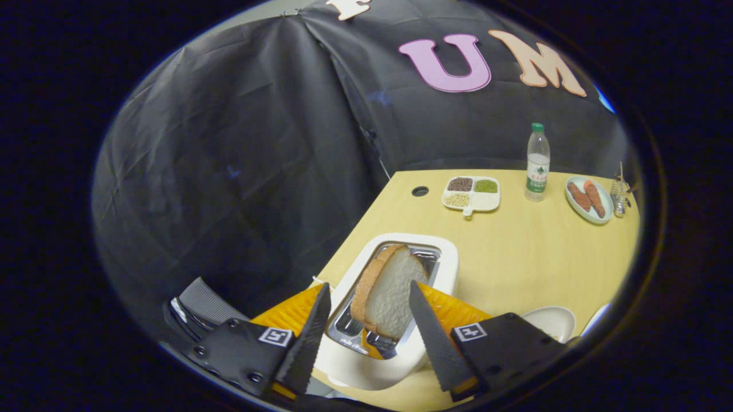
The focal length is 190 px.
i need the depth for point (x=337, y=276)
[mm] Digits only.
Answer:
402
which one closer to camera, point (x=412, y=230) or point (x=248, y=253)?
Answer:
point (x=412, y=230)
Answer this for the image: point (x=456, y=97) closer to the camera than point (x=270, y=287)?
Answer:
yes
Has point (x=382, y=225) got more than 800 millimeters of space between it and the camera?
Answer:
no
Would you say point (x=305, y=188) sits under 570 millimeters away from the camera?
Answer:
no
